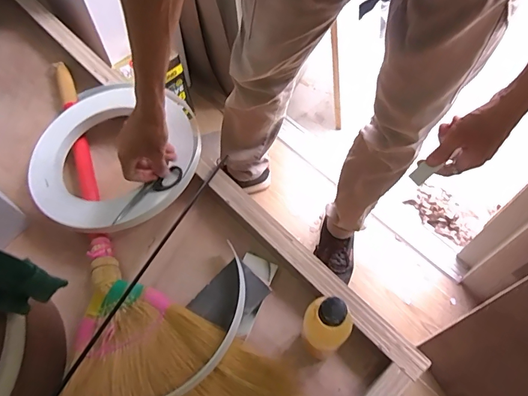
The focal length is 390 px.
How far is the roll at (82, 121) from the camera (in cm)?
67.4
